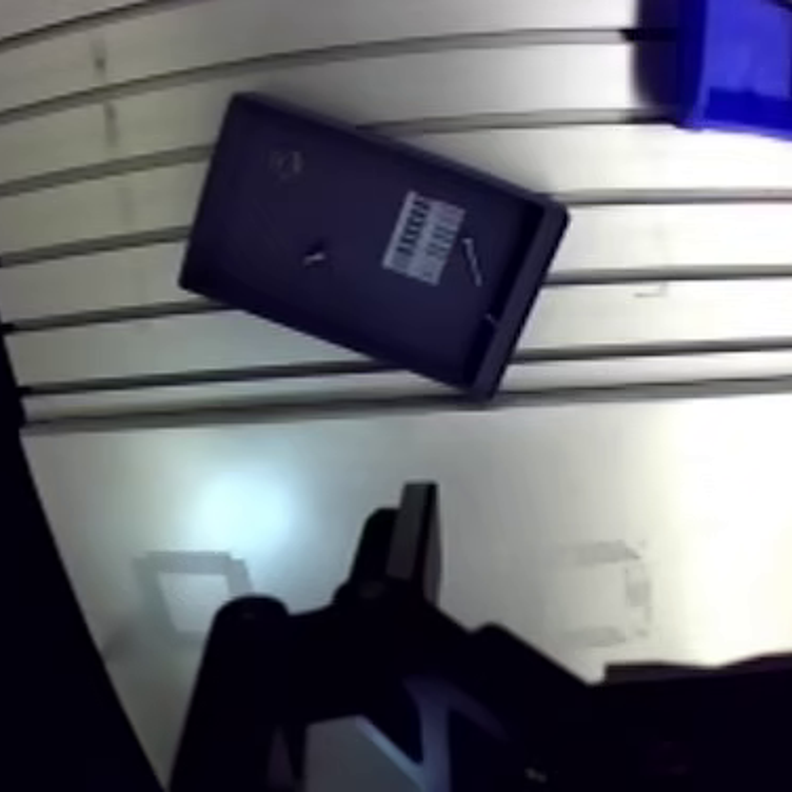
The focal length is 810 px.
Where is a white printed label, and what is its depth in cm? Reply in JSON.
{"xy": [428, 222], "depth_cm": 47.9}
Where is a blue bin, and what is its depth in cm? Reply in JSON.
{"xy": [778, 55], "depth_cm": 43.5}
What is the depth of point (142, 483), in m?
0.55
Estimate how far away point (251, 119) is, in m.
0.45
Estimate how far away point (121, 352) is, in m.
0.52
